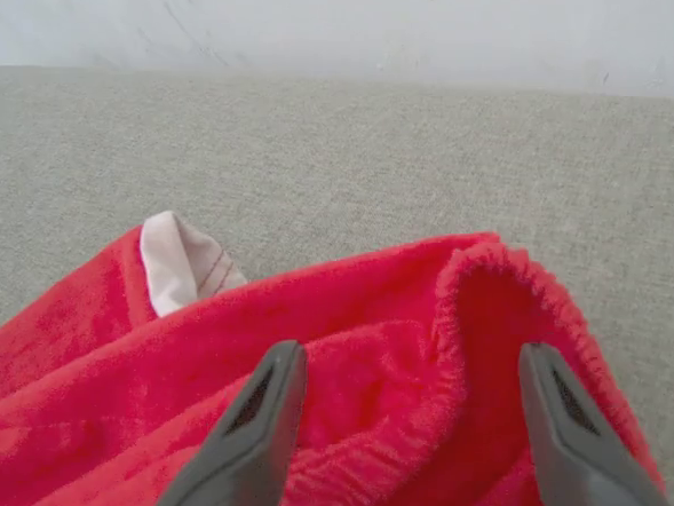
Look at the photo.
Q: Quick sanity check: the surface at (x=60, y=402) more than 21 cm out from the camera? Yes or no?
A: no
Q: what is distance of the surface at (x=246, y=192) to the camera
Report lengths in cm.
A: 26.1 cm
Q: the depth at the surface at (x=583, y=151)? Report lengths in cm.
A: 22.7 cm
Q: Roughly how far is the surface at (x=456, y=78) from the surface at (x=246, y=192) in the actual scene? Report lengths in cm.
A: 23.9 cm
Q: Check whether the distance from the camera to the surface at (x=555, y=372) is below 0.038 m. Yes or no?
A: no
